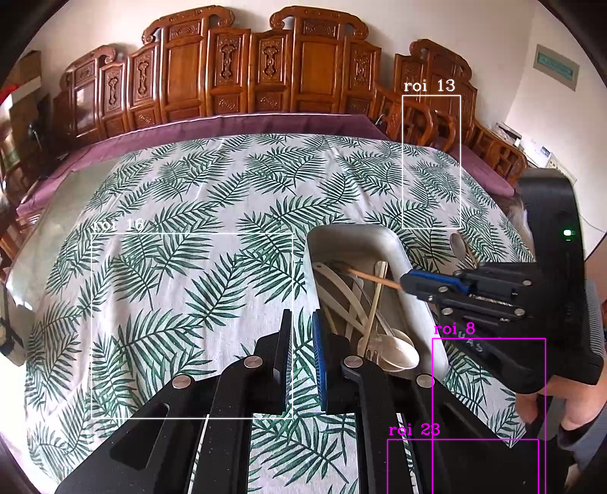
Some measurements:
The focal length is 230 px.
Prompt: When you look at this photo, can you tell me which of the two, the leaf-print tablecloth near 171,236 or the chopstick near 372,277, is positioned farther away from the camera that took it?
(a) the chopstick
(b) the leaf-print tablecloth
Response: b

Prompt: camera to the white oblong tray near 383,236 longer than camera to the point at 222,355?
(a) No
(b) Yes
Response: b

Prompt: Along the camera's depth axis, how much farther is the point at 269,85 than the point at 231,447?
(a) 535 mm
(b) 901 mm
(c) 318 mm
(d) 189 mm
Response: b

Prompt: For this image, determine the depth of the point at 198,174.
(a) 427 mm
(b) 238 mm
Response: a

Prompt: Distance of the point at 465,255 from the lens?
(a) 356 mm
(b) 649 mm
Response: a

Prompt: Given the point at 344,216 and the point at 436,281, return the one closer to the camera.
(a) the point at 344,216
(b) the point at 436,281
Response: b

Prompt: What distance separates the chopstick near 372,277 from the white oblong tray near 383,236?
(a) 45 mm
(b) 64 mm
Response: b

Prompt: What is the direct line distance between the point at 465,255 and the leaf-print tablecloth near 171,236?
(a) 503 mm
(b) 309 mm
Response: a

